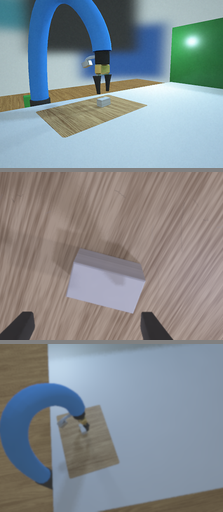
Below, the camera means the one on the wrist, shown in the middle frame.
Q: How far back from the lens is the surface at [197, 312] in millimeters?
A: around 200 millimeters
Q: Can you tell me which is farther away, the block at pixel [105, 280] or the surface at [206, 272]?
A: the surface at [206, 272]
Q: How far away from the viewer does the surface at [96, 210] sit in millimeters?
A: around 166 millimeters
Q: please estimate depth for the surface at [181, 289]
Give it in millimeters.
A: around 191 millimeters
